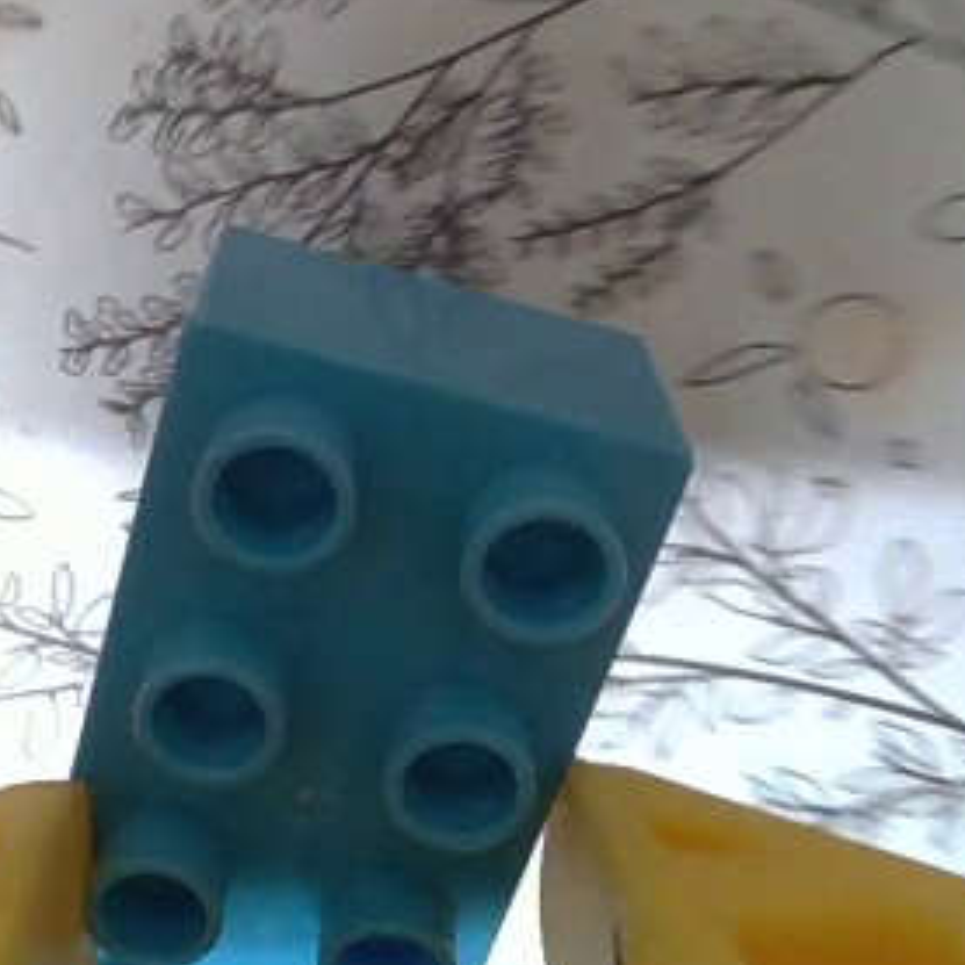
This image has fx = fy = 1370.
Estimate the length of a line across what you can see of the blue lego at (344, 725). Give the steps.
Physical size ~ 3.1 cm
Edge pixels: (101, 658), (557, 785)
Size in the image = sqrt((557 - 101)**2 + (785 - 658)**2) = 473 px
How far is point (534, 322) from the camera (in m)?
0.10
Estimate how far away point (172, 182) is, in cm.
11.9
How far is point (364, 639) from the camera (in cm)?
8.5
